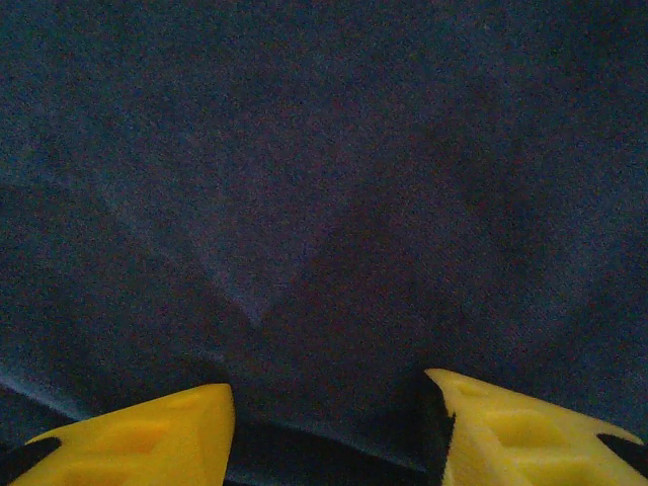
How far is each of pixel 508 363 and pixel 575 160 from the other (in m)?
0.05

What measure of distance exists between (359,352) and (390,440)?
0.087 feet

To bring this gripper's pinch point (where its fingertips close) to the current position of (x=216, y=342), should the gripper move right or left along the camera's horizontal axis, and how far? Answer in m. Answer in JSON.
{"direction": "left", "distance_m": 0.025}

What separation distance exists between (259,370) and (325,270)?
0.03 m

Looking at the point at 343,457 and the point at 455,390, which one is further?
the point at 343,457

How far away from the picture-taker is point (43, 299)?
0.09 m

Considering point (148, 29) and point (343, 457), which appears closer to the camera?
point (148, 29)

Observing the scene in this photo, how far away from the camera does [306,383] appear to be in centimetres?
9.3

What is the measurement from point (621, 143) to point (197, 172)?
8.4 centimetres

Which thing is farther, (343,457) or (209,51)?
(343,457)

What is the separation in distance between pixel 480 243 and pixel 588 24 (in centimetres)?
4.4

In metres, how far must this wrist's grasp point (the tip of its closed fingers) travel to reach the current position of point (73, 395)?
0.06

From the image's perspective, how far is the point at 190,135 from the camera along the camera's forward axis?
0.08 metres

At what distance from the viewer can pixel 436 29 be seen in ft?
0.24

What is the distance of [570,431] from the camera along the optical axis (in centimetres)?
6.3

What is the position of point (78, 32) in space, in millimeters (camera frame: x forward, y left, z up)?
(74, 45, 40)

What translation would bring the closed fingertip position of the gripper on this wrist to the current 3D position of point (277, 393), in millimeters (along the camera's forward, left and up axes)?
(1, 11, -1)

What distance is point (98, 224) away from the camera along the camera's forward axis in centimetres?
8.5

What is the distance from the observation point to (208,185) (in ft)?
0.27

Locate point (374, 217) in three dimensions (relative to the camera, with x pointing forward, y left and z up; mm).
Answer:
(82, -11, 6)

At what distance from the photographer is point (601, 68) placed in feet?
0.24

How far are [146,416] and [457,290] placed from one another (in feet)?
0.22

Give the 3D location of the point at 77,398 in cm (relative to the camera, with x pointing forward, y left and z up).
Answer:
(9.7, 6.0, -3.8)

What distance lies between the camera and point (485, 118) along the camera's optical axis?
7.7 cm
